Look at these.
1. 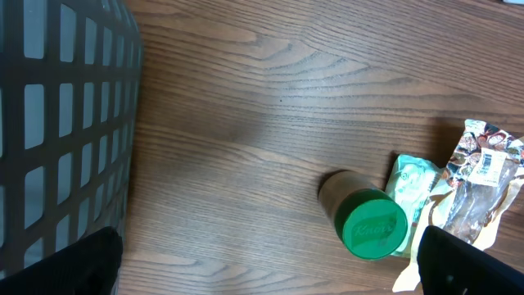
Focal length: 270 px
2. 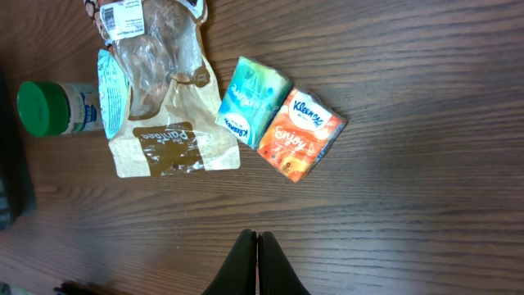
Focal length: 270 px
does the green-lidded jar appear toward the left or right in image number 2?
left
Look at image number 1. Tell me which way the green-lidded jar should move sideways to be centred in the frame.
left
